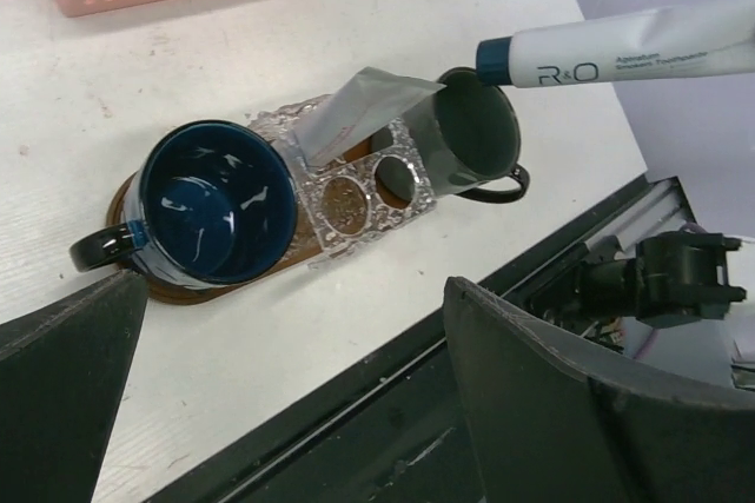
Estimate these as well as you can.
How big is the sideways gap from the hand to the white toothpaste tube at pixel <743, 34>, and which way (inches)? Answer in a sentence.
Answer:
Centering the tool tip on the white toothpaste tube at pixel <743, 34> calls for a sideways translation of 7.9 inches right.
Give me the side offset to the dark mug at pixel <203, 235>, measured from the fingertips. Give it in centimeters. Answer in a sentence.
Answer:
The left/right gap between the gripper fingers and the dark mug at pixel <203, 235> measures 6.9 centimeters left.
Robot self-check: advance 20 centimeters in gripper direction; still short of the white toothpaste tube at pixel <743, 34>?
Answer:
nope
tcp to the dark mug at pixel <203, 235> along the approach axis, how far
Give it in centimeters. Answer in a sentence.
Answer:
Ignoring sideways offset, the dark mug at pixel <203, 235> is ahead of the fingertips along the gripper's pointing direction by 13.3 centimeters.
